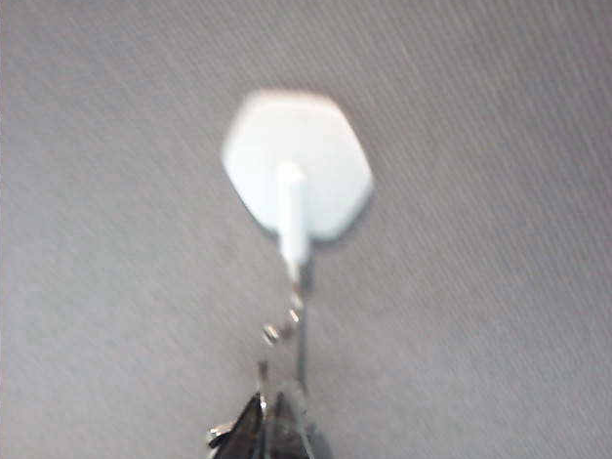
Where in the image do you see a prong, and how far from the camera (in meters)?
(293, 224), 0.103 meters

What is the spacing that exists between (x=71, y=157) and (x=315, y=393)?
0.302ft

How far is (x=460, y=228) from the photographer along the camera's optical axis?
9.3cm

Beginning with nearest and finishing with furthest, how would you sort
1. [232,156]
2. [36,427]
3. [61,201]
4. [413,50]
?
[413,50] < [232,156] < [61,201] < [36,427]

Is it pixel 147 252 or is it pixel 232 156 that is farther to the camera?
pixel 147 252

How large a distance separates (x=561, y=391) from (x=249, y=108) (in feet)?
0.325

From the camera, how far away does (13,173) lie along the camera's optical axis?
0.387 ft

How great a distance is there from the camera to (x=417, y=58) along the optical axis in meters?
0.078

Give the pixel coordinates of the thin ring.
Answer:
(270, 334)

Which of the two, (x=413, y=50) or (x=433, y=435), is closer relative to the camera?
(x=413, y=50)

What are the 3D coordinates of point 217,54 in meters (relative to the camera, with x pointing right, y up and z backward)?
(-0.017, 0.034, -0.087)

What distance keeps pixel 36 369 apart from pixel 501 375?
0.522ft

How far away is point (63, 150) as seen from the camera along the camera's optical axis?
11.0 cm

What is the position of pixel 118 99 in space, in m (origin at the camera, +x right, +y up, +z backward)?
(-0.041, 0.029, -0.099)

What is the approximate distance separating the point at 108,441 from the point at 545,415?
161 millimetres

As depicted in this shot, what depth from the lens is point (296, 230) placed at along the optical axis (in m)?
0.104

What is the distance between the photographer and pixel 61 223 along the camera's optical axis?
12.3 centimetres

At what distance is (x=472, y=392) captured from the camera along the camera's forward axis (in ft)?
0.379

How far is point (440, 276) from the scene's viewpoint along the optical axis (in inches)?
3.94
